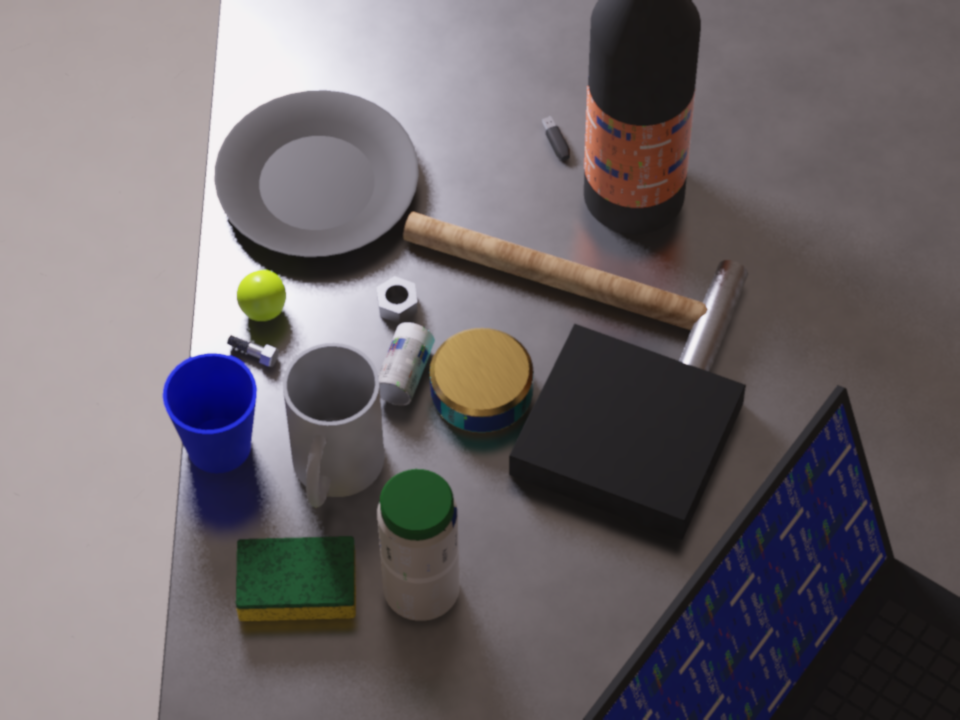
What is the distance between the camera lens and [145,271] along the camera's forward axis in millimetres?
3269

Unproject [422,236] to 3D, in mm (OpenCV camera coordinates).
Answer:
(-49, -105, 2386)

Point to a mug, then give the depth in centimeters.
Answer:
[334,397], 228.3 centimeters

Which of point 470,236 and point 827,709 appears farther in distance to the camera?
point 470,236

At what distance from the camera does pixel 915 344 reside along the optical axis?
7.706 feet

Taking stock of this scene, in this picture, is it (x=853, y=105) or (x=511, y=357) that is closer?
(x=511, y=357)

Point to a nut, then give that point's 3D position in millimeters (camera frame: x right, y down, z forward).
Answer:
(397, 289), at (-69, -59, 2370)

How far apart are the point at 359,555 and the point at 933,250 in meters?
0.56

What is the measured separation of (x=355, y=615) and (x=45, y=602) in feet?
2.98

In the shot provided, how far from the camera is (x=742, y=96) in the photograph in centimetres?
248.6

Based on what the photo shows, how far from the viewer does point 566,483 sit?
2256 mm

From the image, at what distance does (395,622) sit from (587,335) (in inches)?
11.54

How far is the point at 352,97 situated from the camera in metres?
2.46

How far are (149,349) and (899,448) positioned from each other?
116.8 centimetres

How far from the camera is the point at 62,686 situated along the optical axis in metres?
2.99

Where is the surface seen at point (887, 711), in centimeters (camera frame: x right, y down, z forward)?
(31.3, 27.0, 215.9)

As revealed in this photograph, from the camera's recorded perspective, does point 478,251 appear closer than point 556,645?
No

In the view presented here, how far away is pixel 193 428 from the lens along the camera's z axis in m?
2.21

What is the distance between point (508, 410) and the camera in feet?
7.49
